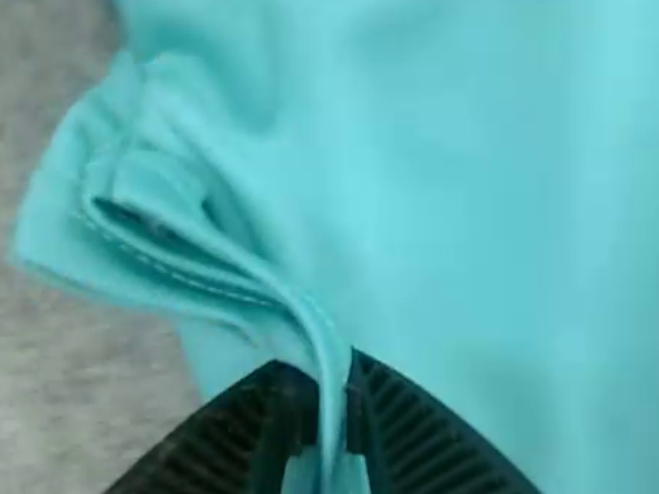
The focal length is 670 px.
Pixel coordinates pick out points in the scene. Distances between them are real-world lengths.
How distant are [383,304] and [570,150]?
0.050m

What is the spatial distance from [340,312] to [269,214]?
0.027m

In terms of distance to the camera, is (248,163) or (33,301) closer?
(248,163)

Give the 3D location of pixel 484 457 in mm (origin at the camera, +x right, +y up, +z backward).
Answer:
(23, -31, -96)

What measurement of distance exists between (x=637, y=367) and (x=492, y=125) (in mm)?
67

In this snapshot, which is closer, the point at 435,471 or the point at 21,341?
the point at 435,471

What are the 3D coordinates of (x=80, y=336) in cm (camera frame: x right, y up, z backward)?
(-5.9, -2.1, -16.2)

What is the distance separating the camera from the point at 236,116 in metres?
0.135

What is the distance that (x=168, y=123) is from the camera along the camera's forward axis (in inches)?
5.25

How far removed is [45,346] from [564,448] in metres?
0.127

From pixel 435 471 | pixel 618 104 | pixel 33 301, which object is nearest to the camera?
pixel 435 471

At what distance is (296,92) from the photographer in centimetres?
13.3

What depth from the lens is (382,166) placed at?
0.138m

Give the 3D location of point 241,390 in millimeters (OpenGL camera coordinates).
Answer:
(-15, -25, -117)

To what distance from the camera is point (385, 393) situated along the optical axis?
0.372ft

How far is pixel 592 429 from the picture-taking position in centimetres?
15.8

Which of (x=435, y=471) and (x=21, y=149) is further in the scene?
(x=21, y=149)

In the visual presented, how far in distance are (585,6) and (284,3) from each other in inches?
2.15

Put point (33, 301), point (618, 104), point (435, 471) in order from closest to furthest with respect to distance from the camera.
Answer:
point (435, 471), point (618, 104), point (33, 301)

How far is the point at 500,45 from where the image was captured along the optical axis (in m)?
0.128

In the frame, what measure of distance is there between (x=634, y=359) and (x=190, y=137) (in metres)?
0.109

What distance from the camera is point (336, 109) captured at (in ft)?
0.437

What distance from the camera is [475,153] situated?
5.38 inches
